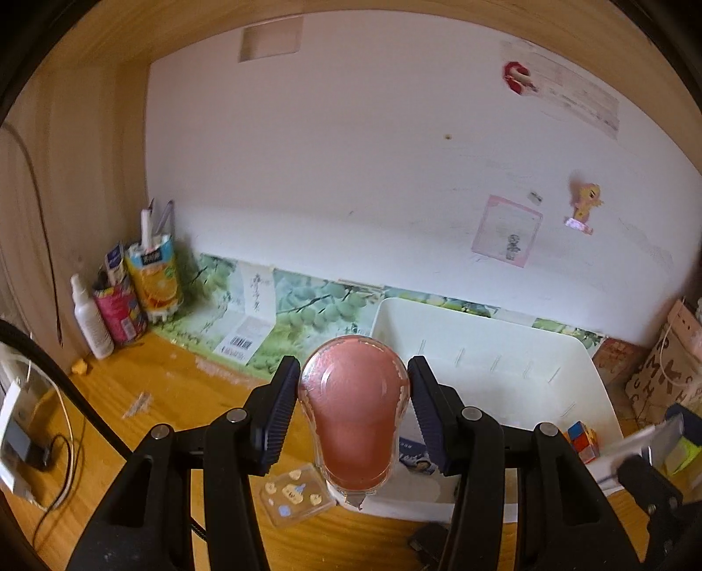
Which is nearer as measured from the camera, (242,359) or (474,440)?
(474,440)

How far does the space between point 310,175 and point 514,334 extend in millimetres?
333

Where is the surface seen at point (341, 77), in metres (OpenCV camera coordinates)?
(-0.011, -0.235, 0.224)

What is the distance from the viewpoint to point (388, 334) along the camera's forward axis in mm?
363

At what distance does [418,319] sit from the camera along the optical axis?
344 millimetres

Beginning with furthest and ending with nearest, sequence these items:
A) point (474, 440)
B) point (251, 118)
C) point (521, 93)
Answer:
point (251, 118) → point (521, 93) → point (474, 440)

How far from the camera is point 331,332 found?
39.3 cm

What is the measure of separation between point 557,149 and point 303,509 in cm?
43.2

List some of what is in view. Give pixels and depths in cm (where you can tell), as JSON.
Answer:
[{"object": "worktop", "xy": [184, 395], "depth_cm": 27.2}, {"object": "white plastic bin", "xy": [588, 365]}, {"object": "pink translucent plastic correction-tape dispenser", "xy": [353, 411], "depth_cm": 9.7}]

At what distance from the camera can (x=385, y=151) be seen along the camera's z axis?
25.9 cm

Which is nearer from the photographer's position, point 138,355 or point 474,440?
point 474,440

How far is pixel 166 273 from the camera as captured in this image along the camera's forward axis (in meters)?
0.342

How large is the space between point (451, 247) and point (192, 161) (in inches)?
14.72

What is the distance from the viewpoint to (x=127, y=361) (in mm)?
290

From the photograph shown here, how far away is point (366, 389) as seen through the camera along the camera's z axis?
101 millimetres

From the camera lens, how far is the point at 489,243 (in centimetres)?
27.8

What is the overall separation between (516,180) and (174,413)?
1.549ft

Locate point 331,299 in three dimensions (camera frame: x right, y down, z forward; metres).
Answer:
(-0.028, 0.007, 0.364)
